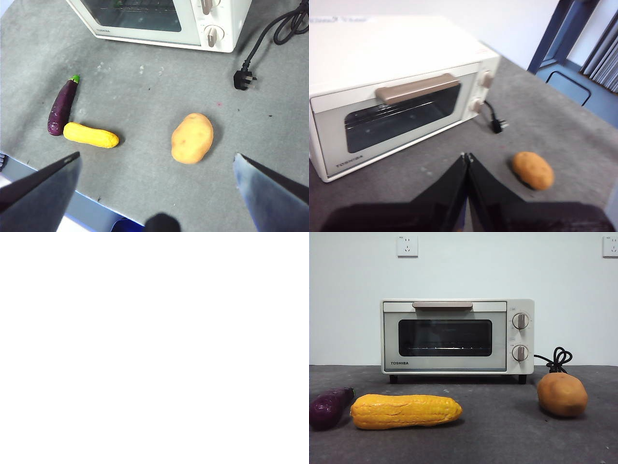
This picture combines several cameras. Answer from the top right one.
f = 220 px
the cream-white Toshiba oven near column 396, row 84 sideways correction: 10.3 cm to the left.
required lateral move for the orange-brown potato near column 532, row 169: Right.
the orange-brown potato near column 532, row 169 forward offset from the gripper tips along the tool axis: 28.8 cm.
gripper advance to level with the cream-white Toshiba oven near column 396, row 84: 20.7 cm.
